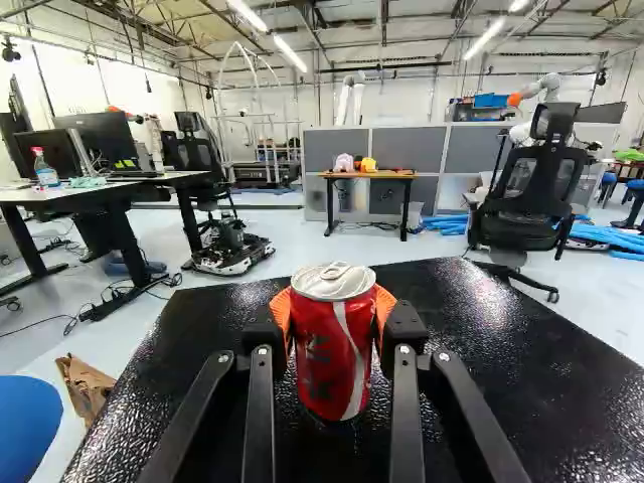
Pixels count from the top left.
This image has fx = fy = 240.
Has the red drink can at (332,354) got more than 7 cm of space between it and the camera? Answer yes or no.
yes

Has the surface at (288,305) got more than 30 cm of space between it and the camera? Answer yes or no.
no

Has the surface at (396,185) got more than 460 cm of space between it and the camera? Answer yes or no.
no

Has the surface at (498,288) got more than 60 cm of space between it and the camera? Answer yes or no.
no

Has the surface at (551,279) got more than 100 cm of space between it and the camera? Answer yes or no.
yes

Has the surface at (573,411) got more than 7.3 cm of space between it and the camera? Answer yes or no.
yes

